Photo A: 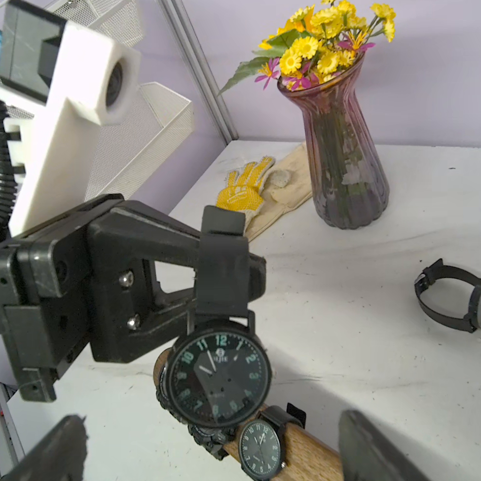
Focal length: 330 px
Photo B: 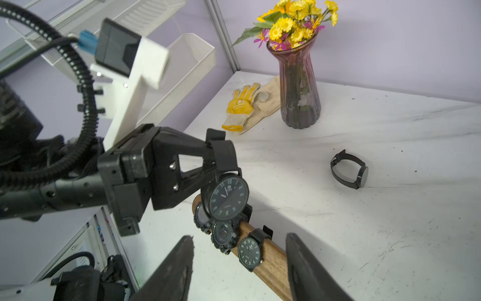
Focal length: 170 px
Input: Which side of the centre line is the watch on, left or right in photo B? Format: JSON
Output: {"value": "right"}
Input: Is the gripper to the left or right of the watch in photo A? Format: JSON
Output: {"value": "left"}
